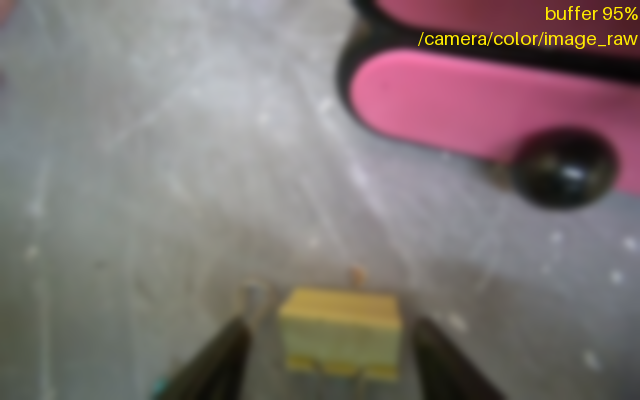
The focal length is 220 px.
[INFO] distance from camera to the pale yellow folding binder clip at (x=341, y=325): 9 centimeters
